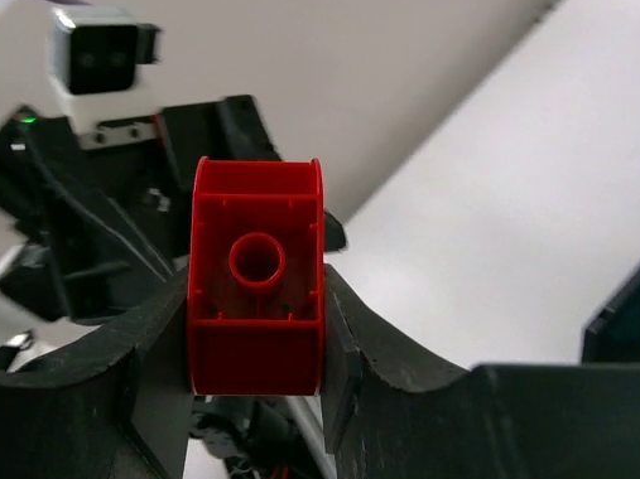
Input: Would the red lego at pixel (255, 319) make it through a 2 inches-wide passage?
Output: Yes
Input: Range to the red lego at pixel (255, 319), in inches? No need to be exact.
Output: 5 inches
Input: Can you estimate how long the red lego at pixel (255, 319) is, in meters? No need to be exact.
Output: 0.06 meters
